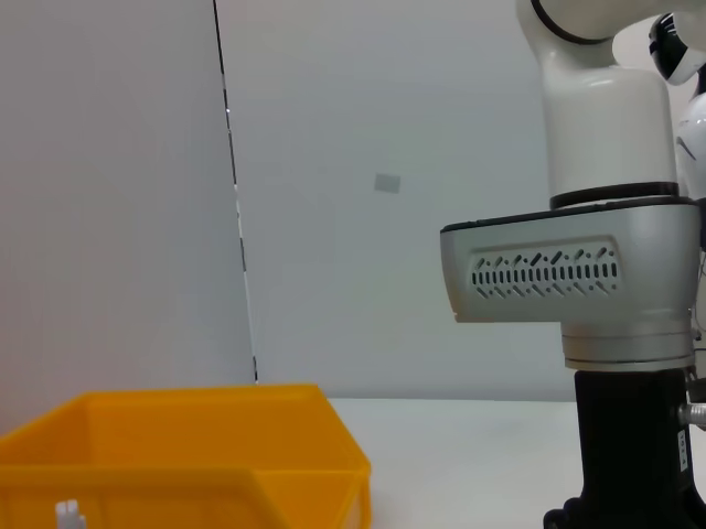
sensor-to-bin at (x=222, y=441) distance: 19.1 inches.
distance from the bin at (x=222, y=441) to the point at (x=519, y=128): 18.7 inches.
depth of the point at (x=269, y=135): 32.3 inches.
